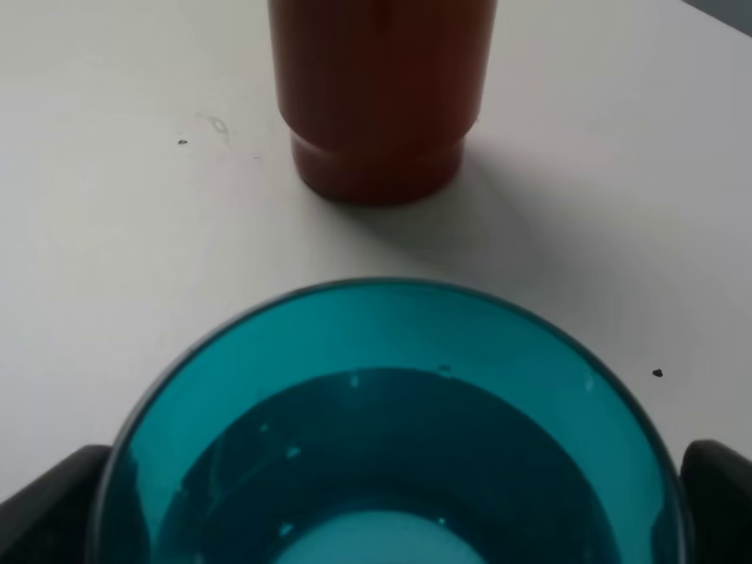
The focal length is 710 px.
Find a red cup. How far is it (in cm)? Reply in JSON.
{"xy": [380, 76], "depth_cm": 22.4}
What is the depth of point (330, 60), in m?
0.222
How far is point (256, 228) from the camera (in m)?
0.261
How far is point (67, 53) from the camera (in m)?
0.340
